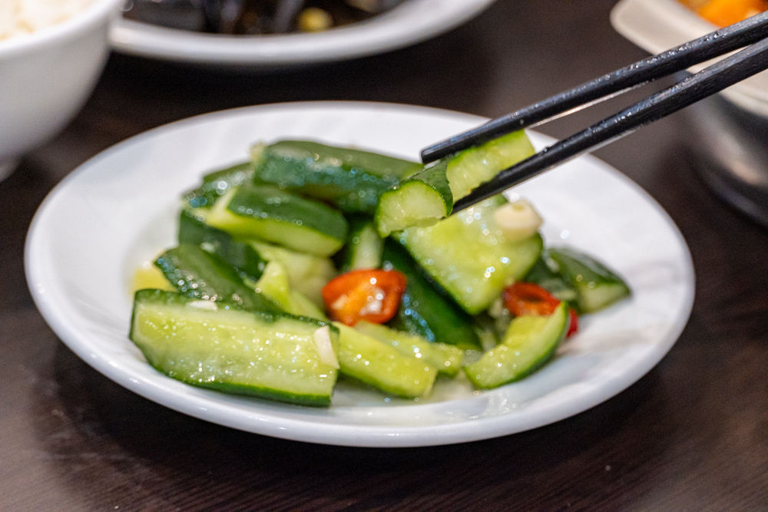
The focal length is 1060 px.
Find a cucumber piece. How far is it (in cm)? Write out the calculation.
Location: (233, 348)
Edges: (131, 318), (336, 377)
Size in pixels = √((336 − 131)² + (377 − 318)²) = 213 px
True size ≈ 5.1 cm
Distance from the camera = focal length × true size ÷ size in pixels = 1060 × 5.1 ÷ 213 = 25.4 cm
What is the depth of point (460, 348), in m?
0.290
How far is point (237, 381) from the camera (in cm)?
25.0
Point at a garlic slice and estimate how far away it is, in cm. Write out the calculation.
Location: (518, 219)
Edges: (493, 216), (541, 222)
Size in pixels = √((541 − 493)² + (222 − 216)²) = 48 px
True size ≈ 1.4 cm
Distance from the camera = focal length × true size ÷ size in pixels = 1060 × 1.4 ÷ 48 = 30.9 cm
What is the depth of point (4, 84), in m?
0.309
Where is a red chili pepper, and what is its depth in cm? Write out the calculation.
Location: (364, 295)
Edges: (325, 302), (405, 289)
Size in pixels = √((405 − 325)² + (302 − 289)²) = 81 px
True size ≈ 2.3 cm
Distance from the camera = focal length × true size ÷ size in pixels = 1060 × 2.3 ÷ 81 = 30.1 cm
